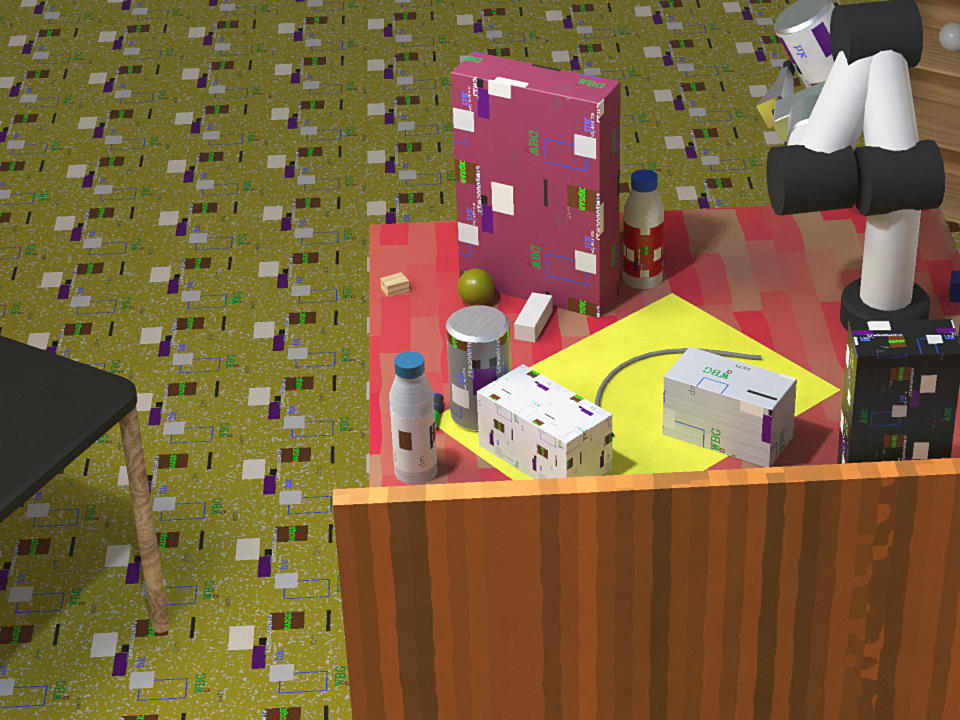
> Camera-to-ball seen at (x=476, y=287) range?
240 cm
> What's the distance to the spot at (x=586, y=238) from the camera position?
235 cm
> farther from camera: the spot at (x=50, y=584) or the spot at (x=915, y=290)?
the spot at (x=50, y=584)
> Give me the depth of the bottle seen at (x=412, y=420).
212 cm
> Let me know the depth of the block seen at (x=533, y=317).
237 cm
